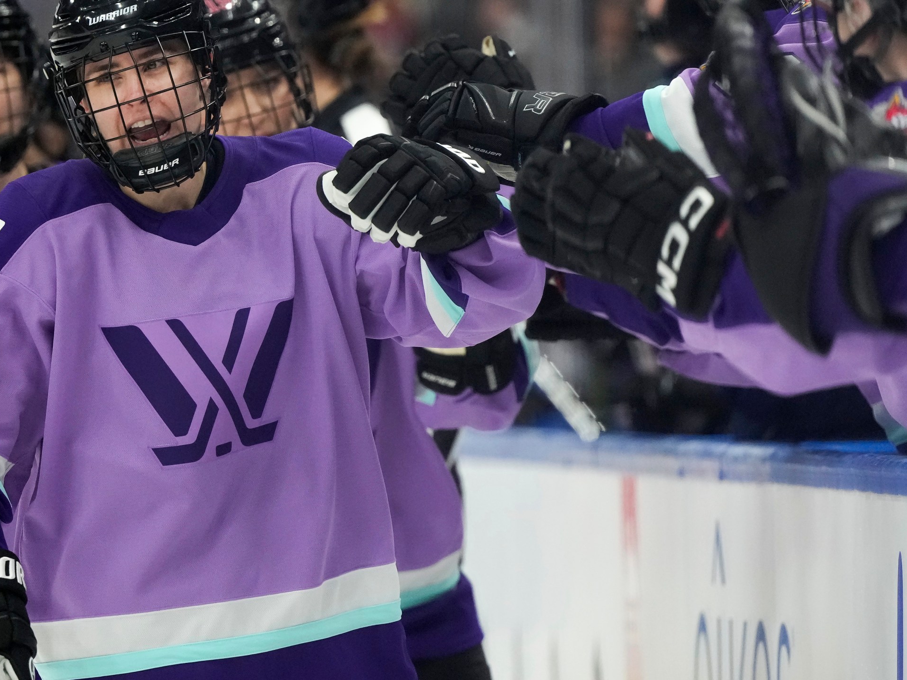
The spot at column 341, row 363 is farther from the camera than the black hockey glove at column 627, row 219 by 1.6ft.
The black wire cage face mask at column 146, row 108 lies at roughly 8.7ft from the camera.
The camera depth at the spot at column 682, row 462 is 11.5ft.
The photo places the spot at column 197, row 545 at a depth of 8.4ft.
